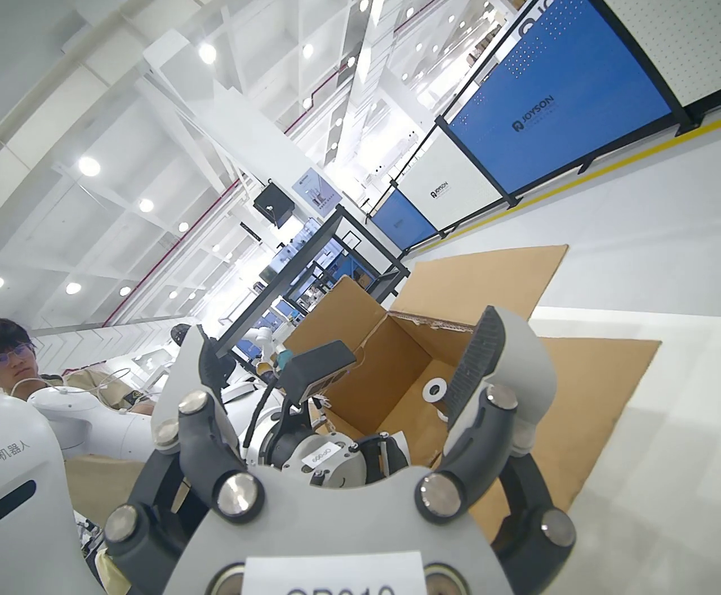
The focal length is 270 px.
[request] Is the surface at column 473, row 89 farther from the camera than the surface at column 145, row 487? Reply YES or NO.
[reply] YES
[request] How far away does the surface at column 581, row 284 sit from the point where this was shot? Reply in plain English.
[reply] Roughly 1.26 metres.
[request] I want to know how far the surface at column 350, row 396 is from the camera. Reply in plain English.
[reply] About 0.59 metres.
[request] Answer this for the image: the surface at column 366, row 137 closer to the camera than the surface at column 265, row 133? Reply YES or NO.
[reply] NO
[request] How far back from the lens is the surface at column 498, row 235? Reply in plain English.
[reply] That's 2.45 metres.
